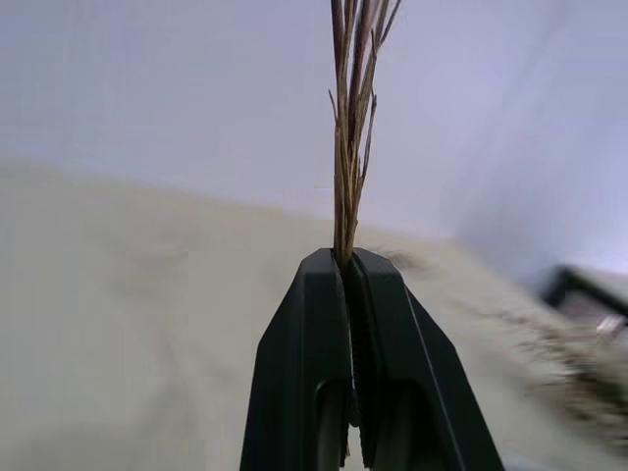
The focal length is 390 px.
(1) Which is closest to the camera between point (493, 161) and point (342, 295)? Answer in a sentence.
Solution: The closer one is point (342, 295).
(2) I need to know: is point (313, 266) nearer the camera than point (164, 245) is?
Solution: yes
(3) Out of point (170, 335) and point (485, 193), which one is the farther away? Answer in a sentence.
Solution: I'd go with point (485, 193).
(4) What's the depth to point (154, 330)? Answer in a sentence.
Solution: Its depth is about 0.311 meters.
